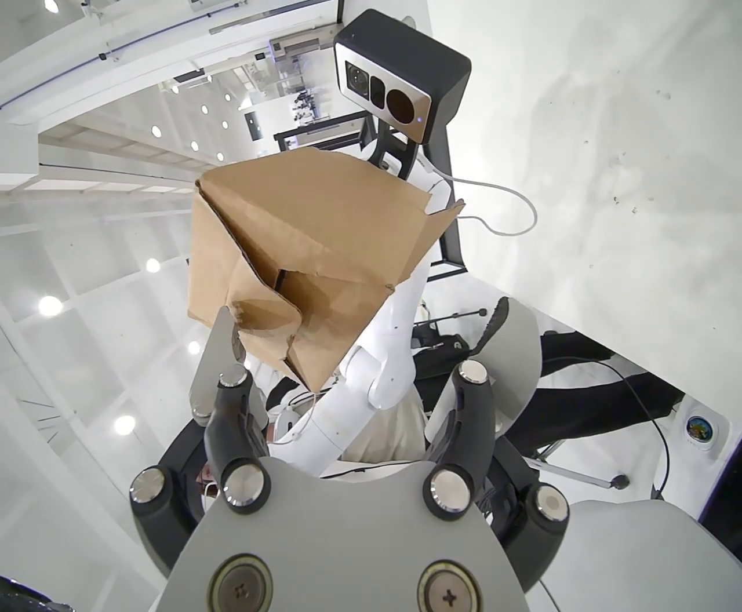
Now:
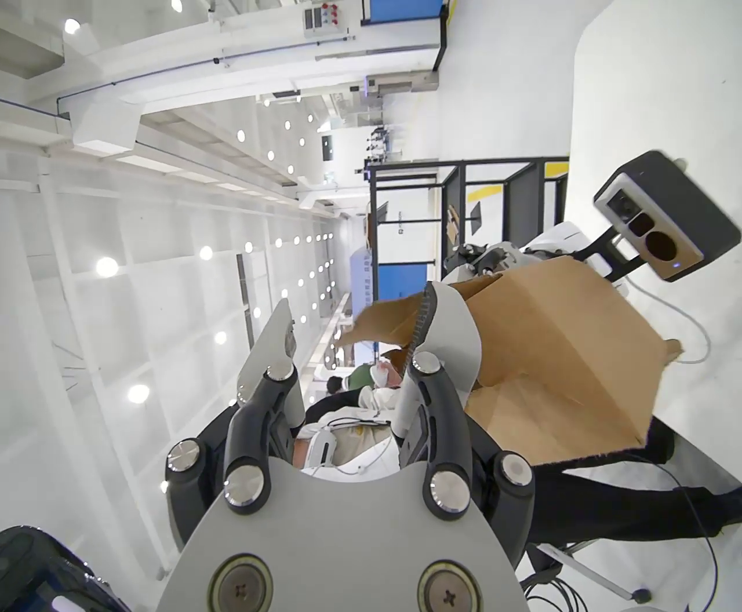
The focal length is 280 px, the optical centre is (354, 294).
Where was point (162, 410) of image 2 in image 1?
[154, 434]
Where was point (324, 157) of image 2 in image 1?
[253, 137]
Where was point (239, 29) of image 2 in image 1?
[120, 17]
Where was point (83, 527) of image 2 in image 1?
[109, 563]
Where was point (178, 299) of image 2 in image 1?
[137, 320]
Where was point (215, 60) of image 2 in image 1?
[102, 56]
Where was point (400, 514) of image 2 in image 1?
on the gripper
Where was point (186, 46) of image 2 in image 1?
[68, 49]
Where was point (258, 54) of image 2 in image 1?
[147, 39]
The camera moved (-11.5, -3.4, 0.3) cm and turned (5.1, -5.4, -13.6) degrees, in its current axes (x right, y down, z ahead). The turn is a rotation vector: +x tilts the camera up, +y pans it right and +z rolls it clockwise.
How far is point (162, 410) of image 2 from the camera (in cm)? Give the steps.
Same point in image 1: (154, 434)
Lens distortion: small
Corrected for the turn = (154, 434) rotated by (-5.1, 5.4, 13.6) degrees = (156, 408)
Shift in x = 156 - 162 = -6 px, too small to triangulate
Estimated depth ≈ 388.3 cm
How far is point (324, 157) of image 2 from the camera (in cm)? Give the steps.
Same point in image 1: (253, 137)
Lens distortion: small
Corrected for the turn = (253, 137) rotated by (-5.1, 5.4, 13.6) degrees = (319, 156)
Shift in x = 319 - 324 = -5 px, too small to triangulate
Estimated depth ≈ 588.2 cm
